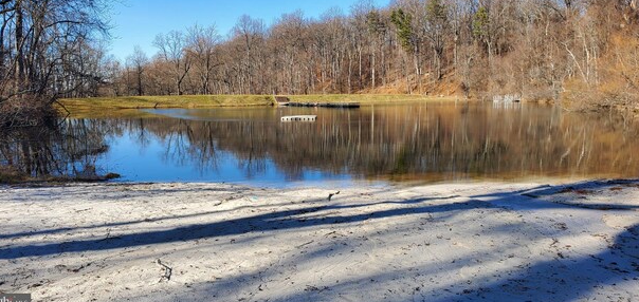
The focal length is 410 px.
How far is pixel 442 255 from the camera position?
4869mm

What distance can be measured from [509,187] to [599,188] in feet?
6.49

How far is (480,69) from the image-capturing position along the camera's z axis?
65.8 meters

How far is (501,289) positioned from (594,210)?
14.6 ft

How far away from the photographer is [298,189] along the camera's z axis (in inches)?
388

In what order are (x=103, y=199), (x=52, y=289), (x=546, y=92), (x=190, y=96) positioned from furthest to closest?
1. (x=190, y=96)
2. (x=546, y=92)
3. (x=103, y=199)
4. (x=52, y=289)

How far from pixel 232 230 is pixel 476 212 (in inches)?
157

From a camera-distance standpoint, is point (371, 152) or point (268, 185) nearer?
point (268, 185)

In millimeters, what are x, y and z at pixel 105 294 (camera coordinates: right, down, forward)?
(-2004, 1341, 3786)

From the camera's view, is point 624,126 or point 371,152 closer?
point 371,152

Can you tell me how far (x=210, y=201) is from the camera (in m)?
7.49

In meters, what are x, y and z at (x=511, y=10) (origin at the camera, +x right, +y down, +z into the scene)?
(34.17, -25.14, 72.40)

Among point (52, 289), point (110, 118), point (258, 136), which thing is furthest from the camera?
point (110, 118)

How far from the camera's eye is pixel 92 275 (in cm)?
417

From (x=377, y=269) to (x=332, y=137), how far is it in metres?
18.9

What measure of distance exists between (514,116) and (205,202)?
32.5m

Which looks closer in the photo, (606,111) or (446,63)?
(606,111)

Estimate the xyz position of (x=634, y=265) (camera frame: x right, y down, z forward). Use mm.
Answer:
(3583, 1307, 4642)

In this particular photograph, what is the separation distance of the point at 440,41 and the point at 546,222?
77.9m

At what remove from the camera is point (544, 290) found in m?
4.00

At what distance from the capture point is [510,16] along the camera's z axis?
71.8 m

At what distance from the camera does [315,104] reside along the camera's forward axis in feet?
192

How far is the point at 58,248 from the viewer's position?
4.83 m
